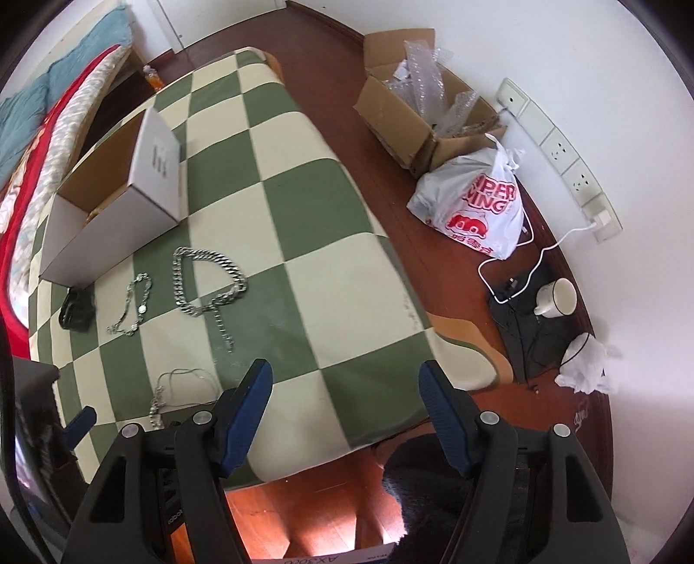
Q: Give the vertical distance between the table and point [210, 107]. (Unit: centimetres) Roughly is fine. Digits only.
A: 0
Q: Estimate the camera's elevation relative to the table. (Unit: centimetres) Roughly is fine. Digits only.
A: 18
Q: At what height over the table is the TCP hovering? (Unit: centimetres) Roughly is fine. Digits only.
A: 4
